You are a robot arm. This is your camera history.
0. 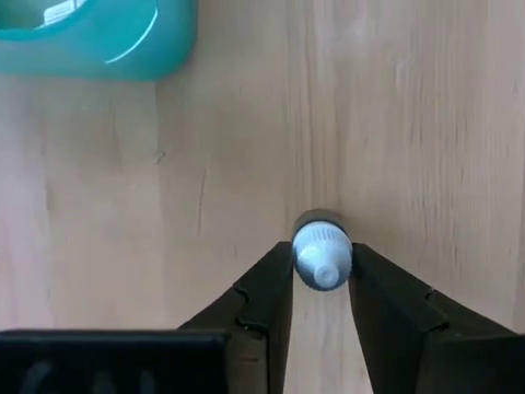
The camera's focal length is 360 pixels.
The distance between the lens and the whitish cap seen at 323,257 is 9.3 centimeters.
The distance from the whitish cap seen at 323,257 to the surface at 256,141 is 5.7 centimeters.
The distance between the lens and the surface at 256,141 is 13.3 centimeters.
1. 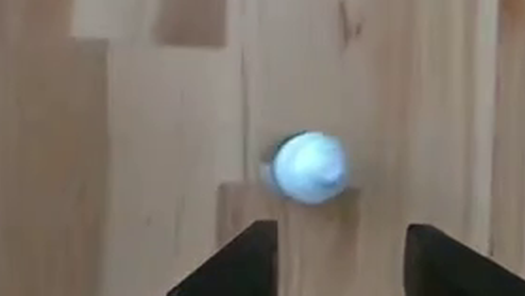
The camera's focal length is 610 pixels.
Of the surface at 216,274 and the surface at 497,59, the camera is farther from the surface at 497,59.
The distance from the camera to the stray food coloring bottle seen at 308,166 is 17.6 centimeters.
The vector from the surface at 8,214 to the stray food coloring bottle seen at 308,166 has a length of 8.5 centimeters.
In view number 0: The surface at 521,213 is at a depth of 12.2 centimeters.
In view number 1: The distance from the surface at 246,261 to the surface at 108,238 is 10.2 centimeters.
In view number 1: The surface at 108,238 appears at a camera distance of 17.9 centimeters.
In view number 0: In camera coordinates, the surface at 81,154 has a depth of 14.1 centimeters.
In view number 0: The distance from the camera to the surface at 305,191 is 13.2 centimeters.
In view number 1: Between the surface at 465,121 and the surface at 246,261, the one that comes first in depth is the surface at 246,261.
